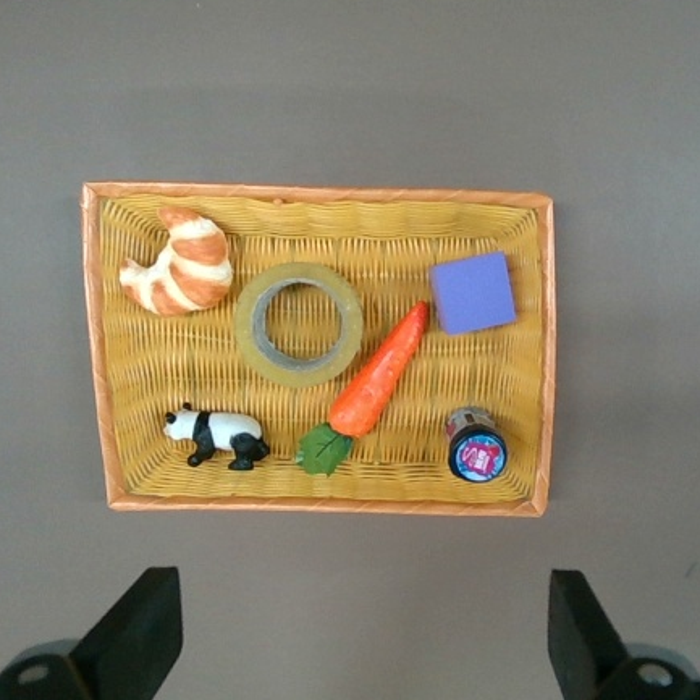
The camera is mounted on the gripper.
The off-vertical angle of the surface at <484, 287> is 89°.
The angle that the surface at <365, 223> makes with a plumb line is 27°.
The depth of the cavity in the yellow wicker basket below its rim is 6.5 centimetres.
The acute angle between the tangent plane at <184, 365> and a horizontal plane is 6°.
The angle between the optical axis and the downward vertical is 7°.
